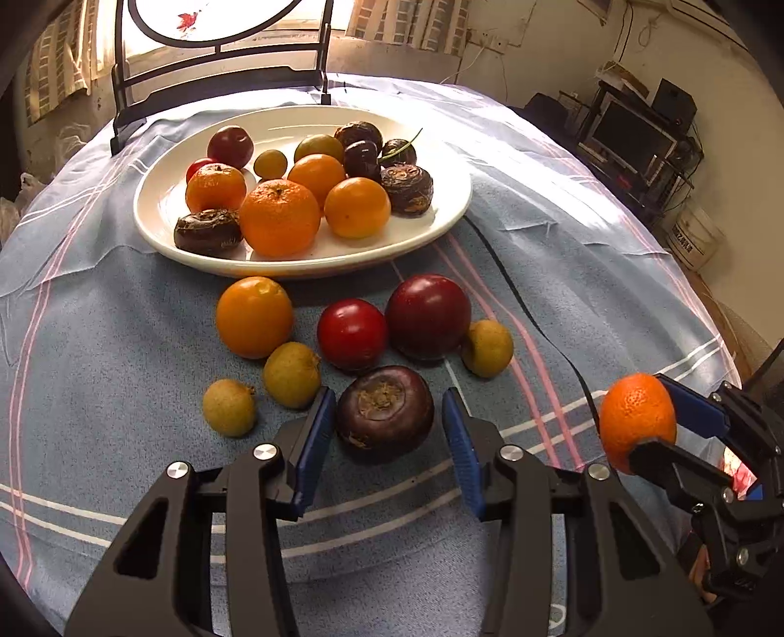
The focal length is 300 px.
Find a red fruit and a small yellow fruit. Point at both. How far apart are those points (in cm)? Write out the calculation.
Red fruit: at (428, 310), depth ~ 12.4 cm
Small yellow fruit: at (488, 348), depth ~ 13.0 cm
Offset across the image ~ 3.3 cm
Depth offset = 13.0 - 12.4 = 0.6 cm
Straight-line distance = sqrt(offset across the image**2 + depth offset**2) = sqrt(3.3**2 + 0.6**2) = 3.4 cm
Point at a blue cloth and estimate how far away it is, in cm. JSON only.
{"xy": [622, 293], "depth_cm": 20.3}
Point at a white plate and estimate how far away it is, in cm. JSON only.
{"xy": [159, 202], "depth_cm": 15.8}
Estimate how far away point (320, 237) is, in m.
0.175
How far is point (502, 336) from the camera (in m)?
0.134
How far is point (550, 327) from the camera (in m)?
0.171
